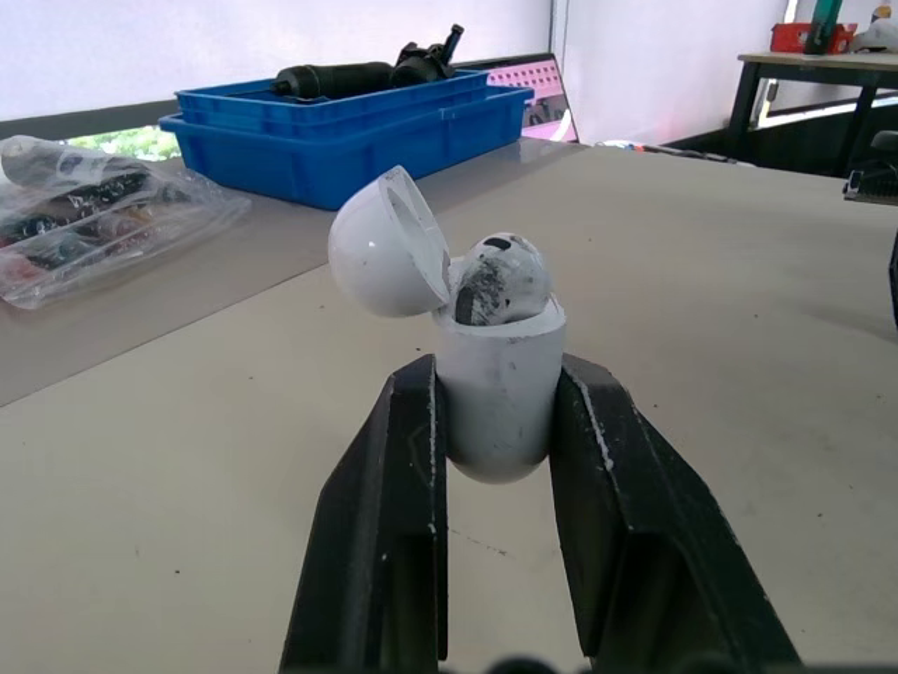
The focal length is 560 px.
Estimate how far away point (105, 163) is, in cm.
39.1
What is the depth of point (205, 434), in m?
0.221
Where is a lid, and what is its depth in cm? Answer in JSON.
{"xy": [387, 252], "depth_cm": 7.3}
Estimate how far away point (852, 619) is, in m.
0.150
